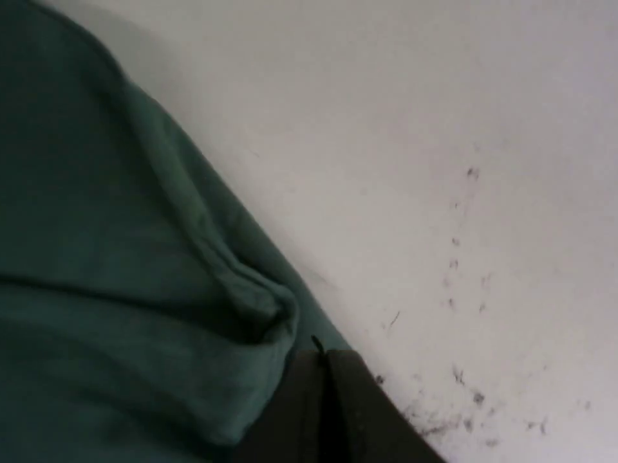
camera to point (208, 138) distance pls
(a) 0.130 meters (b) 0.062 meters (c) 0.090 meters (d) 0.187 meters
(d) 0.187 meters

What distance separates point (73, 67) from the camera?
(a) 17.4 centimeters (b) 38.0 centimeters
(a) 17.4 centimeters

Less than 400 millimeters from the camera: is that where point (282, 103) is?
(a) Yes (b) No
(a) Yes

